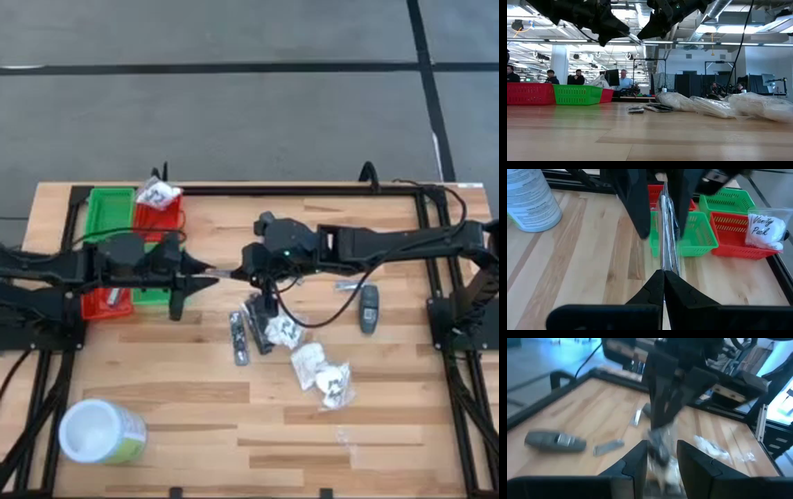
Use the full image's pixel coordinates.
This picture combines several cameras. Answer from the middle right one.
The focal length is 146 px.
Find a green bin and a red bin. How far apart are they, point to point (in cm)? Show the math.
Green bin: at (699, 231), depth: about 38.2 cm
Red bin: at (739, 236), depth: about 41.5 cm
Gap across the image: about 12.8 cm
Depth gap = 41.5 - 38.2 = 3.3 cm
Total distance = sqrt(gap across the image^2 + depth gap^2) = sqrt(12.8^2 + 3.3^2) = 13.2 cm
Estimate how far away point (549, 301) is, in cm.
27.1
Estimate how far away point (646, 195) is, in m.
0.108
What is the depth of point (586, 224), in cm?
38.9
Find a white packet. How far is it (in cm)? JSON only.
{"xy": [766, 229], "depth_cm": 33.2}
